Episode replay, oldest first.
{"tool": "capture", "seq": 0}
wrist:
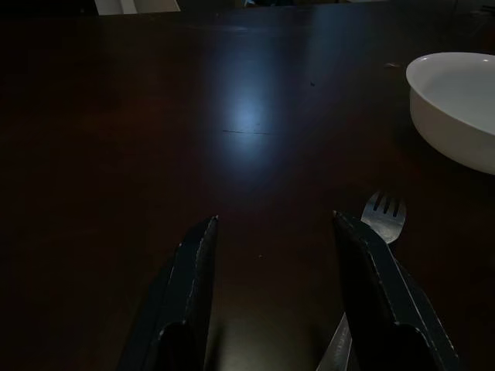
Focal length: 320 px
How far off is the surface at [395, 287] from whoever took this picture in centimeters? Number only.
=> 7.2
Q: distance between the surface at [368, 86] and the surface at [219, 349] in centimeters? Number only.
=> 31.7
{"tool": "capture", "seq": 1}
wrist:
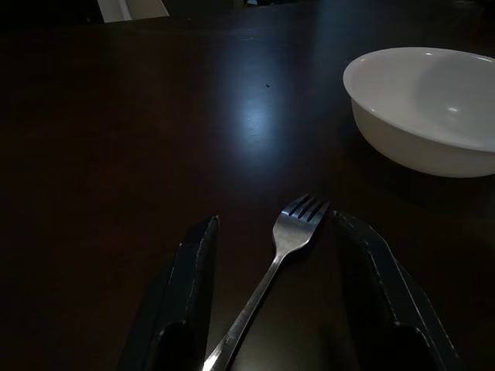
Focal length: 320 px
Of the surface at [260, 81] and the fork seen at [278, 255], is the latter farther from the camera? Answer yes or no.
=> No.
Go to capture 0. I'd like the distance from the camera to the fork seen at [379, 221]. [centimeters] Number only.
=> 20.7
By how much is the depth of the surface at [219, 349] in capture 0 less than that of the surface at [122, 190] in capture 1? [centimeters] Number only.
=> 8.7
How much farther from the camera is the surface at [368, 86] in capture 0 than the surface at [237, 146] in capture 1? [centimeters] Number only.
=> 8.4
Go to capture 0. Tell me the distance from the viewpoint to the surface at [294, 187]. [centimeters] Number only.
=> 23.9
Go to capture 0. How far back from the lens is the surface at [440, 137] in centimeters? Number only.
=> 24.0
